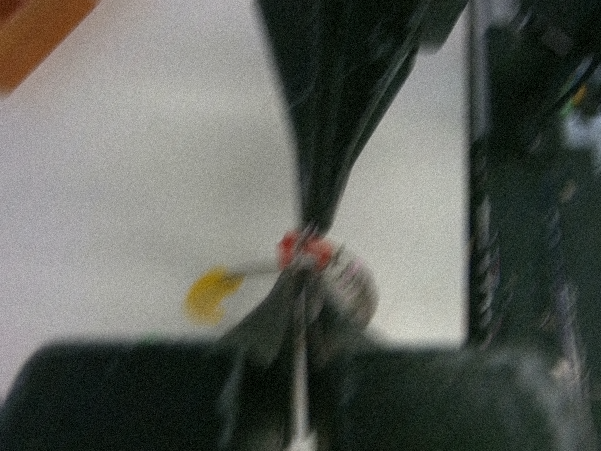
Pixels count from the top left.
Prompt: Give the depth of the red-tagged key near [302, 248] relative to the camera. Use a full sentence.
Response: From where the picture was taken, the red-tagged key near [302, 248] is about 148 millimetres away.

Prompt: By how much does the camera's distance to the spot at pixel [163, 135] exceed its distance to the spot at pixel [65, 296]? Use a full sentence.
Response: The distance from the camera to the spot at pixel [163, 135] minus the distance to the spot at pixel [65, 296] comes out to 73 millimetres.

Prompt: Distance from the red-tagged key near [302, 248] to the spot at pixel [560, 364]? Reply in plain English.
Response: Straight-line distance, the spot at pixel [560, 364] to the red-tagged key near [302, 248]: 241 millimetres.

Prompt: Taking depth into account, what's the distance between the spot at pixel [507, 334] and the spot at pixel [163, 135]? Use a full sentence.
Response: As the crow flies, the spot at pixel [507, 334] to the spot at pixel [163, 135] is 348 millimetres.

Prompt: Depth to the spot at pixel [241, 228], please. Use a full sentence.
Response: Along the camera's viewing axis, the spot at pixel [241, 228] is 313 millimetres out.

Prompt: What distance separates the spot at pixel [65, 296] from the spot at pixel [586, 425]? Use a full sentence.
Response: Going straight from the spot at pixel [65, 296] to the spot at pixel [586, 425] covers 389 millimetres.

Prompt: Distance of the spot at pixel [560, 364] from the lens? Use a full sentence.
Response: Measured from the camera, the spot at pixel [560, 364] is 266 millimetres away.

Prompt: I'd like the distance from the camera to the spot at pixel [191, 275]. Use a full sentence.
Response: The picture puts the spot at pixel [191, 275] at a depth of 293 millimetres.

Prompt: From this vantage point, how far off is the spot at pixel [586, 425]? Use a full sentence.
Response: The z-distance from the camera to the spot at pixel [586, 425] is 247 millimetres.

